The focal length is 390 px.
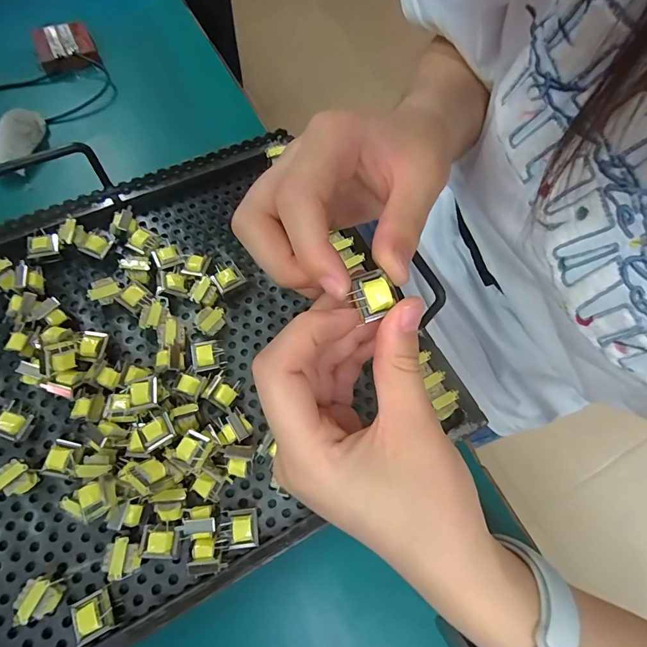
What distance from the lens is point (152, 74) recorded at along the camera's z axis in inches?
23.45

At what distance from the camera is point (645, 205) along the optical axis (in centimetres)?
22.1

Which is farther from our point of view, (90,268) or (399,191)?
(90,268)

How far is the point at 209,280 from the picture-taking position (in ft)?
0.886

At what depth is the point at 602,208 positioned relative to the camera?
0.786 feet

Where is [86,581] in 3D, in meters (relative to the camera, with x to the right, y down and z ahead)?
(-0.131, 0.142, 0.205)

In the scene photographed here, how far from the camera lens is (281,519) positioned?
0.228 m

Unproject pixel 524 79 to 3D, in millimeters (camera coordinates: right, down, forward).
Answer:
(123, -149, 252)

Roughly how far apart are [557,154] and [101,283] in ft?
0.965

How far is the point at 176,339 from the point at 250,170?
16.0 centimetres

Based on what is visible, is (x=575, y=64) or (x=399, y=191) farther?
(x=575, y=64)

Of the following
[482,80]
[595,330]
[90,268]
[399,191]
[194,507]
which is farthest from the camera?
[482,80]

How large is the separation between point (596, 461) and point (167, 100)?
4.075 feet

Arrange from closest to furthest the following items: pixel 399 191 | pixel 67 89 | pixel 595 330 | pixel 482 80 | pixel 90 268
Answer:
1. pixel 399 191
2. pixel 595 330
3. pixel 90 268
4. pixel 482 80
5. pixel 67 89

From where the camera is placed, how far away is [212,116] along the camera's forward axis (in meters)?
0.725

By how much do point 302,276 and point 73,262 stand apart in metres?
0.211

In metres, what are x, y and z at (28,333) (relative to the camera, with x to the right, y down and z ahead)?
(-0.187, 0.007, 0.244)

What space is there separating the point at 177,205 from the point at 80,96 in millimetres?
182

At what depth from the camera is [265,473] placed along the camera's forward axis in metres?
0.238

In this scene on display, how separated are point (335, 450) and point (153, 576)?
153mm

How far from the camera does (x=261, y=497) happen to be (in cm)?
23.2

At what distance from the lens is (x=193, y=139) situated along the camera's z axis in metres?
0.734

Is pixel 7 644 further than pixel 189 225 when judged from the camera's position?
No
